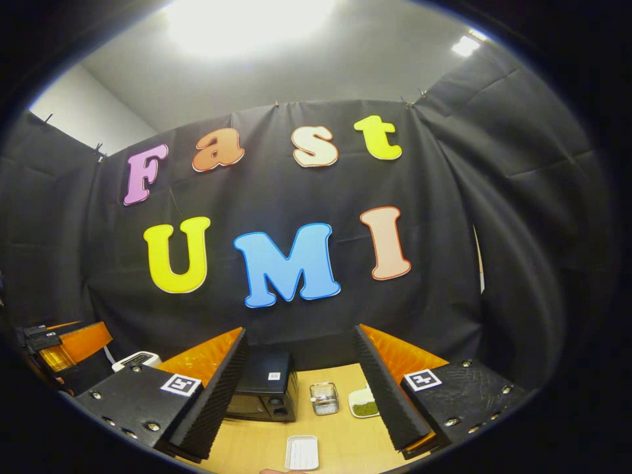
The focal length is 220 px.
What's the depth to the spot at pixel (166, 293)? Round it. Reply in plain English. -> The spot at pixel (166, 293) has a depth from the camera of 0.62 metres.
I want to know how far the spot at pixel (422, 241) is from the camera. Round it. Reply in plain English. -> The image puts the spot at pixel (422, 241) at a depth of 0.75 metres.
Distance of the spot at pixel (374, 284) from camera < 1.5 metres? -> Yes
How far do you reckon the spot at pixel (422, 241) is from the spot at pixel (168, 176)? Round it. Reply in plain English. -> The straight-line distance between the spot at pixel (422, 241) and the spot at pixel (168, 176) is 1.09 metres.
